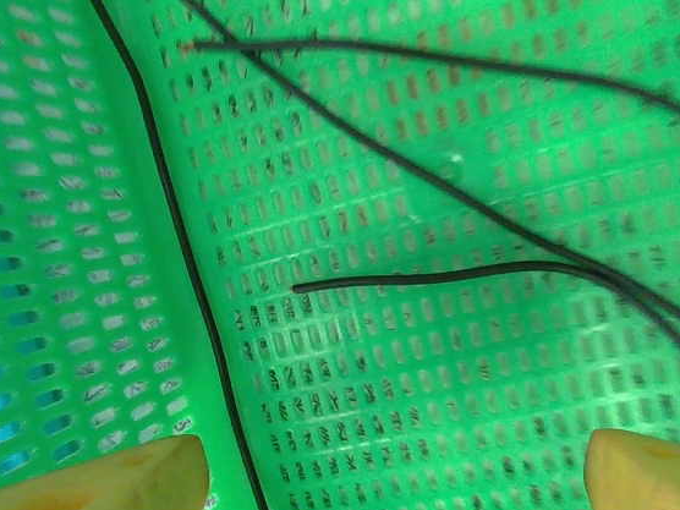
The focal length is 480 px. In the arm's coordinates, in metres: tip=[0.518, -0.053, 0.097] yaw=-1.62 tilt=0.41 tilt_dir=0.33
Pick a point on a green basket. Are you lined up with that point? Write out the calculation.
Green basket: pixel (418, 420)
Going straight down, the gripper lands at: (427, 365)
Offset right in the picture ≈ -0.003 m
Offset up in the picture ≈ -0.020 m
Picture right, in the arm's axes = (cos(yaw), sin(yaw)) = (cos(-1.62), sin(-1.62)) = (-0.049, -0.999)
Picture up, in the arm's axes = (-sin(yaw), cos(yaw)) = (0.999, -0.049)
Move = offset right × picture right + offset up × picture up = -0.003 × (-0.049, -0.999) + (-0.020) × (0.999, -0.049) = (-0.020, 0.004) m
Goal = tip + move = (0.518, -0.053) + (-0.020, 0.004) = (0.498, -0.049) m
Distance to move = √((-0.020)² + 0.004²) = 0.02040 m
Lined up (within 0.02 m)? 0.02040 ≥ 0.02, so no
